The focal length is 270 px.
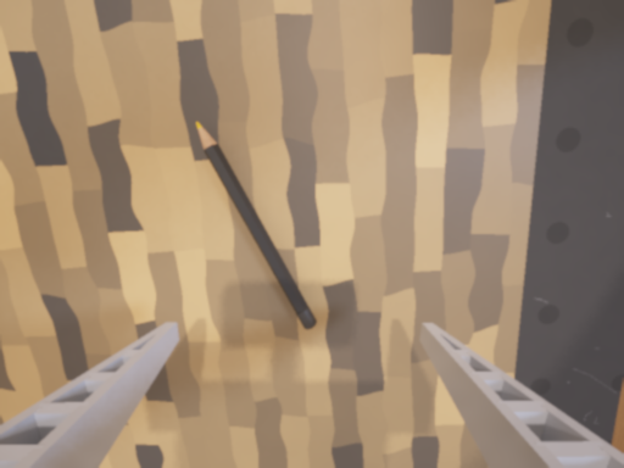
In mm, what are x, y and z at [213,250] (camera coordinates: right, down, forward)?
(-55, 9, 151)

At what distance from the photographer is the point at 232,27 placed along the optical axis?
12.9cm

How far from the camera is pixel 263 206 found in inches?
5.73

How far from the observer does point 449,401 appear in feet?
0.552

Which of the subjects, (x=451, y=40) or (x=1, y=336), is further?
(x=1, y=336)

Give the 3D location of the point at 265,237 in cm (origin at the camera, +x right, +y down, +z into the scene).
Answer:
(-2.5, 0.2, 14.2)

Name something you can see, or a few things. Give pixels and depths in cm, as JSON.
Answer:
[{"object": "pencil", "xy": [256, 228], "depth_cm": 14.0}]

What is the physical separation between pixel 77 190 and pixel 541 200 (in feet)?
0.822

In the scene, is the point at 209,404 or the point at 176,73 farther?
the point at 209,404

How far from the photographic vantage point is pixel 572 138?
0.137 m

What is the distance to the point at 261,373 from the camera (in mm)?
166

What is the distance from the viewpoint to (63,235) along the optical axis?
15.1cm

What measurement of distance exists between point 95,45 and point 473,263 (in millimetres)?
225

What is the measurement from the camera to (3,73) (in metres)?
0.135

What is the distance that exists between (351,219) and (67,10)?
17.2 cm

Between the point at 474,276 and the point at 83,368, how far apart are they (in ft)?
0.799

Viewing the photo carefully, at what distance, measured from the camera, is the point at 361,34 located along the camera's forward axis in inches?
5.06

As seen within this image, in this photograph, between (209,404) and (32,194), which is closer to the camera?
(32,194)
